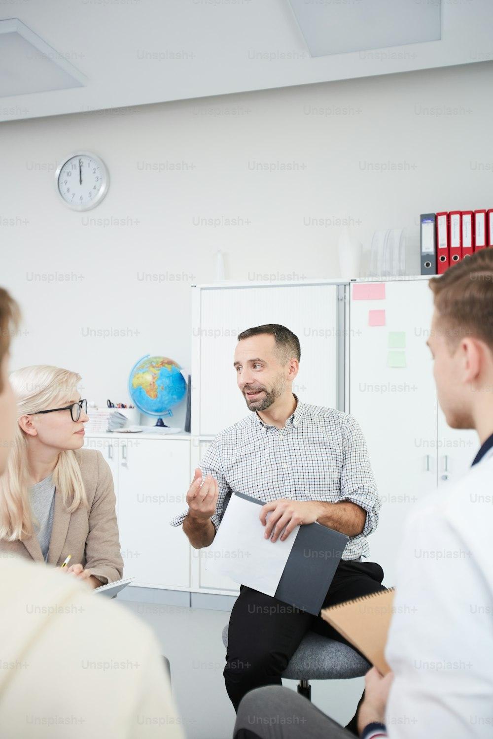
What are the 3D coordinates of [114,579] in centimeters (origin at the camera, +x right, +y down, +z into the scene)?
(-41, 66, 189)

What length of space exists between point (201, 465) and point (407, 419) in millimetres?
1372

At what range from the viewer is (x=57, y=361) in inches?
172

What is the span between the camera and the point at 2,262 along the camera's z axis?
4520mm

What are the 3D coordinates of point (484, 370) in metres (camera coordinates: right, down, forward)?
(0.38, 0.00, 0.96)

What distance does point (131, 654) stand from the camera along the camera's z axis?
0.54 m

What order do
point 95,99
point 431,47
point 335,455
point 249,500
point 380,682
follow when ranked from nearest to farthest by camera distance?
point 380,682 < point 249,500 < point 335,455 < point 431,47 < point 95,99

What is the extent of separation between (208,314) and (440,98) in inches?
74.9

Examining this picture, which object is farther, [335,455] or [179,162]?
[179,162]

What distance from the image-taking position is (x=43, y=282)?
174 inches

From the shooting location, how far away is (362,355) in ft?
10.6

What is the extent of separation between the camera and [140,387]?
377 cm

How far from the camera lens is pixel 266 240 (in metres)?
3.93

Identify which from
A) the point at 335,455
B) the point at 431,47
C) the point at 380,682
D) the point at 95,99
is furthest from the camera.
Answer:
the point at 95,99

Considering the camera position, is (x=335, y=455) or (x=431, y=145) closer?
(x=335, y=455)

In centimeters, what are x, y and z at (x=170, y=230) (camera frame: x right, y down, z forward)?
(-52, -95, 412)

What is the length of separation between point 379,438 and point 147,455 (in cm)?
135

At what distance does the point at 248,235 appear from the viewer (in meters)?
3.96

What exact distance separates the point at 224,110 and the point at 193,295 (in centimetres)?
140

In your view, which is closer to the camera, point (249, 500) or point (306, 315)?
point (249, 500)

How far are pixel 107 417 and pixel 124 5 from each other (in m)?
2.25

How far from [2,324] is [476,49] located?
3341mm

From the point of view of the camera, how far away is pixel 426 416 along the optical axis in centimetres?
313
